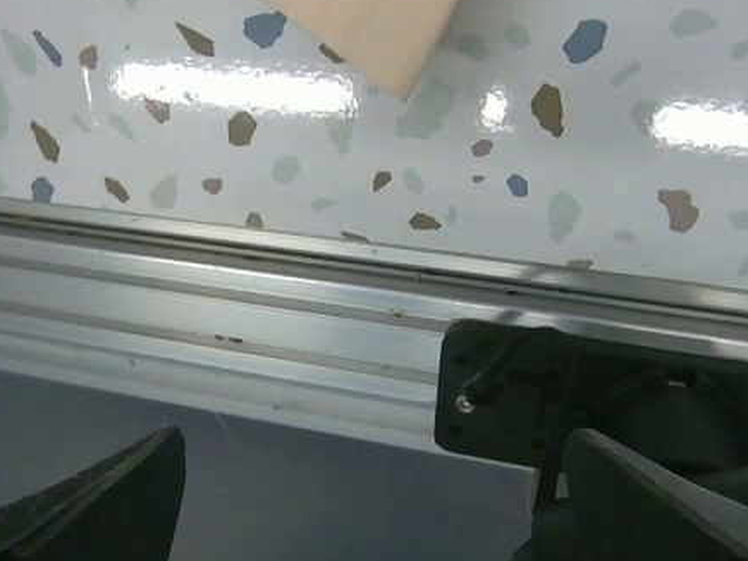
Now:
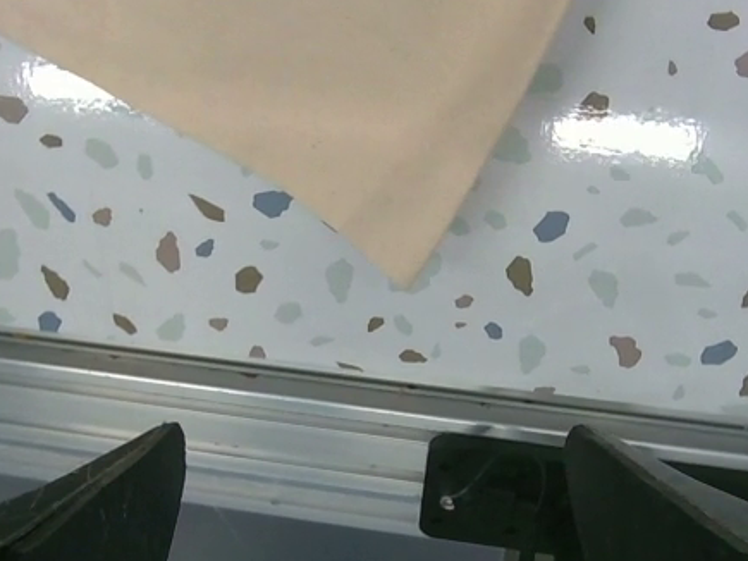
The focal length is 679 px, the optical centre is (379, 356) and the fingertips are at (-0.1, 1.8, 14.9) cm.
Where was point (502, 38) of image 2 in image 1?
out of view
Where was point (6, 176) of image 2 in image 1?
out of view
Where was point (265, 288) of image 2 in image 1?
[260, 138]
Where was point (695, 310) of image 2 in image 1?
out of view
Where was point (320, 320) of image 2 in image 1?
[321, 178]
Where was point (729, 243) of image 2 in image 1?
out of view
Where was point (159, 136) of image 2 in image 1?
out of view
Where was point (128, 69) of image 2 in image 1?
out of view
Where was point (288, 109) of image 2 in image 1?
out of view
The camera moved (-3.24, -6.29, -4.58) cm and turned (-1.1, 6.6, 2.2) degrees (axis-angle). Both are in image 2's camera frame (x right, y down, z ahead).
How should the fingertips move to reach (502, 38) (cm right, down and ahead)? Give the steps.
In image 1: out of view, so can't triangulate
Depth by eye ≈ 24.9 cm
Right of the camera ≈ 4.6 cm
Down from the camera ≈ -11.8 cm
Offset = (right, down, depth) − fingertips = (4.6, -11.8, 24.9) − (-0.1, 1.8, 14.9) = (4.7, -13.6, 10.0) cm
Between the fingers? no
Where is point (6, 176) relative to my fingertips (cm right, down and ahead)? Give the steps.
In image 1: out of view, so can't triangulate
Depth by eye ≈ 30.9 cm
Right of the camera ≈ -17.2 cm
Down from the camera ≈ -8.3 cm
Offset = (right, down, depth) − fingertips = (-17.2, -8.3, 30.9) − (-0.1, 1.8, 14.9) = (-17.1, -10.1, 16.0) cm
Between the fingers? no
